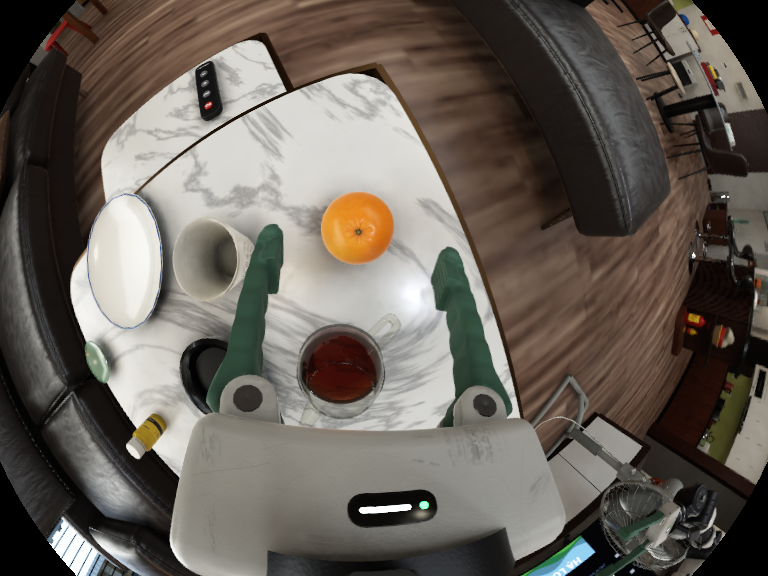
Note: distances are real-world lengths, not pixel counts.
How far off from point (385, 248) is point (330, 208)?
6.7 cm

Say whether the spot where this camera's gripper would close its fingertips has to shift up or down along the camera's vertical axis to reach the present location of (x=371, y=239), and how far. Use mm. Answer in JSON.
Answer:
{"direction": "up", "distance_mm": 21}

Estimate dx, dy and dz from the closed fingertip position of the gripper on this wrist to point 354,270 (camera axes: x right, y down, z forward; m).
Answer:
(-0.019, 0.002, 0.124)

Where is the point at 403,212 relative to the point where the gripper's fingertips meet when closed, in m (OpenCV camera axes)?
(0.040, -0.069, 0.124)

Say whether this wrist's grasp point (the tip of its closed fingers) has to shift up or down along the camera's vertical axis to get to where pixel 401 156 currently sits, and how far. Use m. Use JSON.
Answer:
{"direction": "up", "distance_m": 0.141}

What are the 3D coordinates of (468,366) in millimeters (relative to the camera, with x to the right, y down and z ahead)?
(35, 33, 99)

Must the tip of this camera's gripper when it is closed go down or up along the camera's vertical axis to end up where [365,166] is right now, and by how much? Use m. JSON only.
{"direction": "up", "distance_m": 0.124}

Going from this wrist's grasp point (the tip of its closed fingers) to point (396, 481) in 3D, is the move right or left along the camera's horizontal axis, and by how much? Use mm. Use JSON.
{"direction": "right", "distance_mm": 19}

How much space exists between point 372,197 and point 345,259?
6.6cm

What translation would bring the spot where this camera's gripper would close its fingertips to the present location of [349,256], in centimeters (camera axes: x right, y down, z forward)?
(-1.7, -0.7, 6.3)

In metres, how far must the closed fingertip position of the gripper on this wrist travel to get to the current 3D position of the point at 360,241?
0.057

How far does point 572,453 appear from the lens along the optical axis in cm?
94.6

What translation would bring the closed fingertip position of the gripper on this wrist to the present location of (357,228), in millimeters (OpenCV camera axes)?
(-8, -31, 49)

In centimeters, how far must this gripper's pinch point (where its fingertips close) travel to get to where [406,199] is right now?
15.5

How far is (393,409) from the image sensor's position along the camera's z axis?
1.102ft

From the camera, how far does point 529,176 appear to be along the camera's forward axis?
780 millimetres

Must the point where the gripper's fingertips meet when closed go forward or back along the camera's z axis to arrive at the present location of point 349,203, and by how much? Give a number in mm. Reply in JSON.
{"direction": "forward", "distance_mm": 49}

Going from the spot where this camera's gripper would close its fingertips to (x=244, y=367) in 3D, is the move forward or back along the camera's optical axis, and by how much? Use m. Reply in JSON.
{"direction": "back", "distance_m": 0.102}

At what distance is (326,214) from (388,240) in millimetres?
66

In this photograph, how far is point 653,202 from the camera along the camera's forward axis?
43.4 cm
